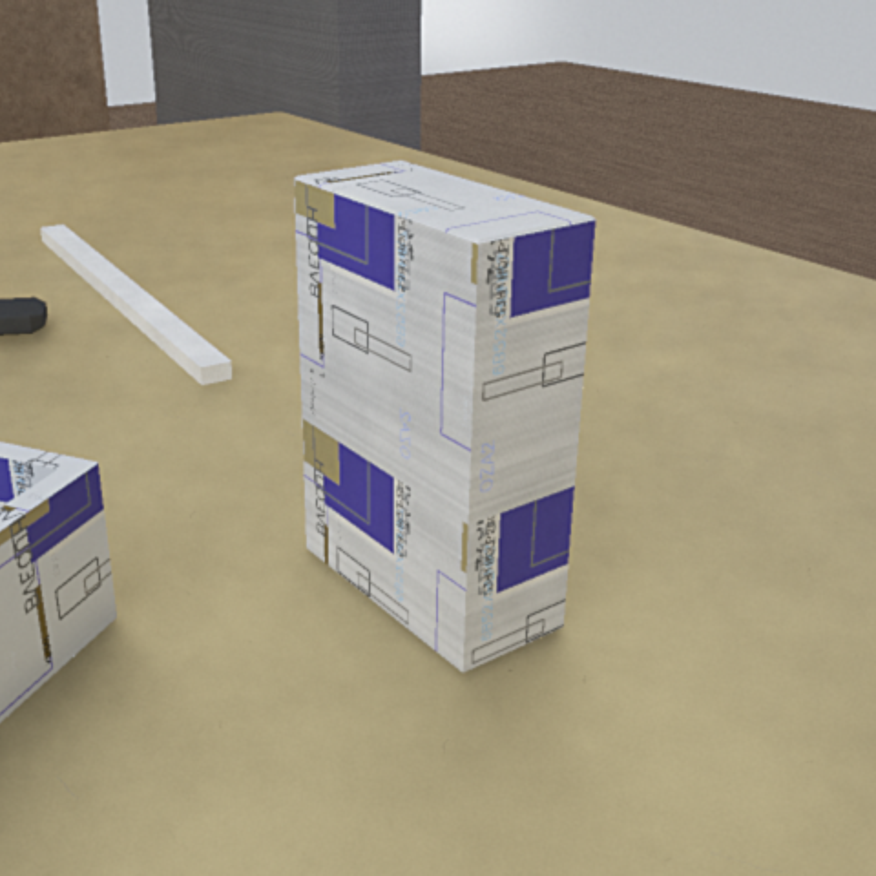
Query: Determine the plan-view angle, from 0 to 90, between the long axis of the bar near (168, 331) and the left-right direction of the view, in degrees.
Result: 58 deg
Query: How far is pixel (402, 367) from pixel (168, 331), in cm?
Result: 27.3 cm
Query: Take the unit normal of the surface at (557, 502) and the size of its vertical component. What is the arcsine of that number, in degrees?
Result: 0 deg
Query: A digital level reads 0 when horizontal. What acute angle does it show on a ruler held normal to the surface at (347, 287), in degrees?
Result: 0 deg
